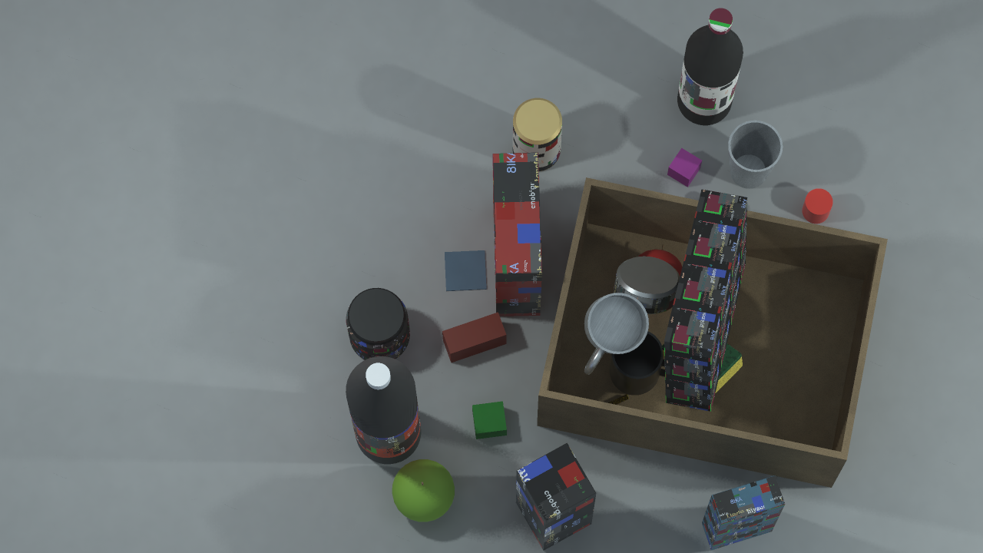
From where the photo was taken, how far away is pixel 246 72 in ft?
12.524

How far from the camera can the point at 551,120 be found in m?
3.666

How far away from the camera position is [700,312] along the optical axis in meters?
3.405

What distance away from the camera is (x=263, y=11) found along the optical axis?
384.3 cm

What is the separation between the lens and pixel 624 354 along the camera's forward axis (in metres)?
3.694

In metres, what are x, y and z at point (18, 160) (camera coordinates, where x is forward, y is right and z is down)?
(3.783, -0.651, -0.159)

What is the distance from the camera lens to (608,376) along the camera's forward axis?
12.104 ft

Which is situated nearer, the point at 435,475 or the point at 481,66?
the point at 435,475

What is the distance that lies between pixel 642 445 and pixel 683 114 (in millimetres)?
474

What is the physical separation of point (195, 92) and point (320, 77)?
6.88 inches

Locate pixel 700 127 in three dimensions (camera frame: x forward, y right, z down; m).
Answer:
(3.791, 0.289, -0.205)

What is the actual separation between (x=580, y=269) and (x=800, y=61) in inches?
17.02

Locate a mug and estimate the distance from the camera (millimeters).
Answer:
[614,326], 3580 millimeters

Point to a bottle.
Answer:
(384, 409)

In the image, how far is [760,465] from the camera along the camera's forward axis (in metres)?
3.616

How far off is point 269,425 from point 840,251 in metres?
0.794

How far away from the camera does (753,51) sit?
12.540ft
